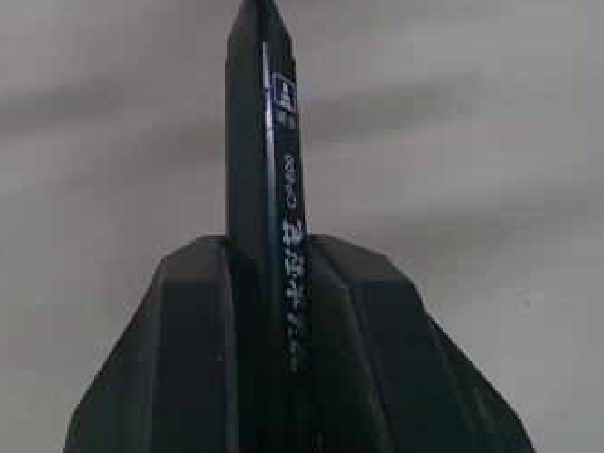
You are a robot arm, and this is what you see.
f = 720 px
> Find the depth of the marker located at (263, 156). Give it in centimeters. Leave out the unit.
9.7
> Which has more distance from the camera: pixel (363, 433) or pixel (450, 131)?
pixel (450, 131)
> I want to know how far pixel (291, 346) is from the marker located at (263, 156). Give it in centimeters. Leave out the unit.
2.7
> distance camera pixel (187, 270)
Give it in centimeters. Leave out the unit.
8.4
